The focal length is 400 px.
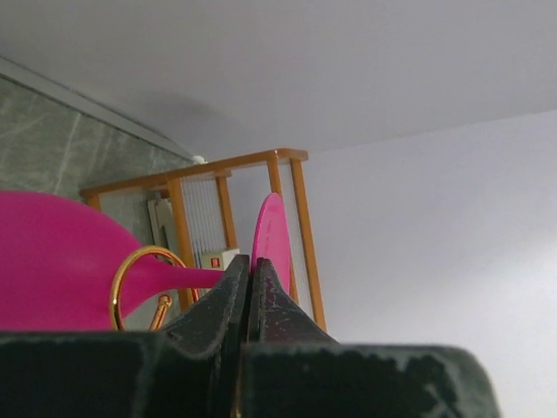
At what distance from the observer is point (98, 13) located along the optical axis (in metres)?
0.412

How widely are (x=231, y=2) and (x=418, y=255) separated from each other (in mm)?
537

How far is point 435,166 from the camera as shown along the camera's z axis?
74.4 centimetres

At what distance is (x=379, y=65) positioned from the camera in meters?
0.531

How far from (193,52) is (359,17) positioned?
200 mm

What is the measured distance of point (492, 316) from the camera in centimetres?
67.7

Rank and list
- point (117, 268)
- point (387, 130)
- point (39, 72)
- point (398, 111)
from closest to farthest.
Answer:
1. point (117, 268)
2. point (39, 72)
3. point (398, 111)
4. point (387, 130)

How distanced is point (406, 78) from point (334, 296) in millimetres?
420

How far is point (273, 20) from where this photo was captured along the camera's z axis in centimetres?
43.6

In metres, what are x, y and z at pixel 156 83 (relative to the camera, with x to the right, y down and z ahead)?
(-0.172, -0.177, 0.560)

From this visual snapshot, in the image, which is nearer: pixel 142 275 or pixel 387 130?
pixel 142 275

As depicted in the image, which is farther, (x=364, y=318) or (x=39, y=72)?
(x=364, y=318)

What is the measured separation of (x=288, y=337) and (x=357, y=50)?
0.482 meters

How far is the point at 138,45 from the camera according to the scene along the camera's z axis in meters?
0.470

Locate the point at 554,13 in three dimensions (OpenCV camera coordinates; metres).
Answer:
(0.304, -0.215, 0.443)

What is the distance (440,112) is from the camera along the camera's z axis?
67.4 centimetres

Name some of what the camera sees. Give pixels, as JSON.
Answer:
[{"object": "gold ring", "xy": [117, 286]}]

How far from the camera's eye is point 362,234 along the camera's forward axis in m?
0.775
